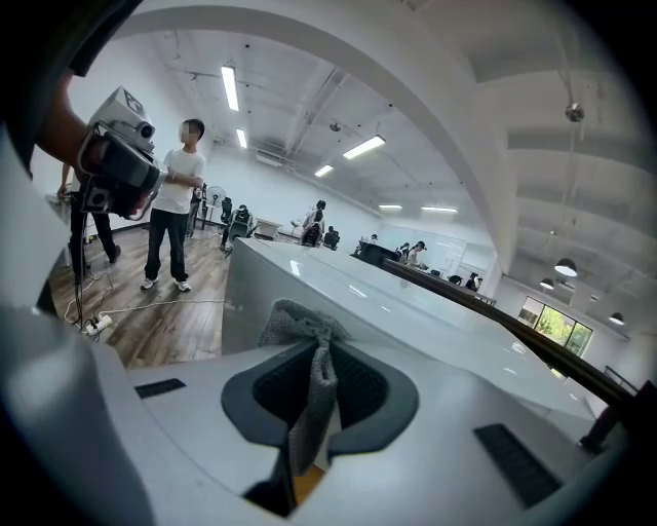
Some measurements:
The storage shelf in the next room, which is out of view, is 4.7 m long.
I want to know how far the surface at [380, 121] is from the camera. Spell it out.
Eight feet.
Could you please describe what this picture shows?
A wide-angle view of a bright, white-walled indoor space with a wooden-look floor, a glossy white surface and grey material in the foreground, and several people in the background.
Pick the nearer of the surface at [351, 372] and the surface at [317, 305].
The surface at [351, 372].
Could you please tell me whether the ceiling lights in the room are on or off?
Several of the ceiling lights are on.
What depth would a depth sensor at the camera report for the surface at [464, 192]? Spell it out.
Eleven feet.
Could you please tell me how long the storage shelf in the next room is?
4.7 m
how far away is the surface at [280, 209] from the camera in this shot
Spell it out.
Seventeen feet.
